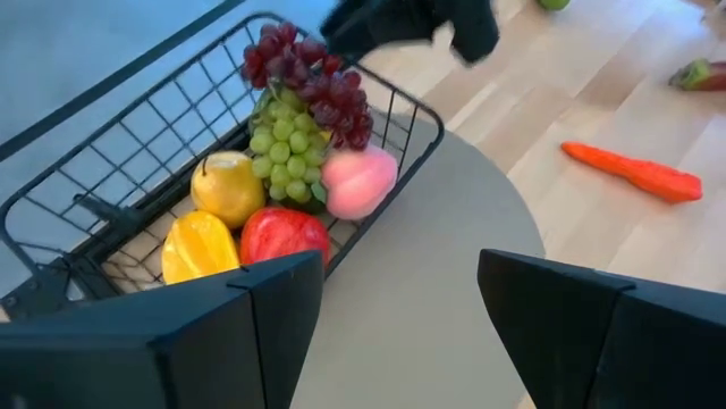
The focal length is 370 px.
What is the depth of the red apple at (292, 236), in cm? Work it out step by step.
Physical size ≈ 7.5 cm
Opposite edges: (242, 236), (328, 236)
Apparent size = 328 − 242 = 86 px
Depth = focal length × physical size ÷ apparent size = 370 × 7.5 ÷ 86 = 32.3 cm
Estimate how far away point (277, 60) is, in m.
0.312
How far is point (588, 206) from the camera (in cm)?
40.7
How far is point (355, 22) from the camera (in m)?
0.280
